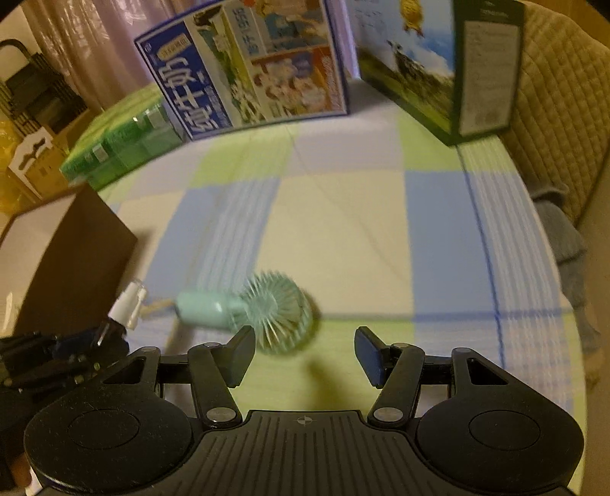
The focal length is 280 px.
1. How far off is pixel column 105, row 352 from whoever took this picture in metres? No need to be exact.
~0.17 m.
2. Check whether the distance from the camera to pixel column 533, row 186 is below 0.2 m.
No.
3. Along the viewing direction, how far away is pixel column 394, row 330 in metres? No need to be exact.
~0.22 m.
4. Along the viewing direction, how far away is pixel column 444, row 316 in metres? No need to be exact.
~0.21 m.
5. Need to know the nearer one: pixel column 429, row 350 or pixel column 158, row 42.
Pixel column 429, row 350.
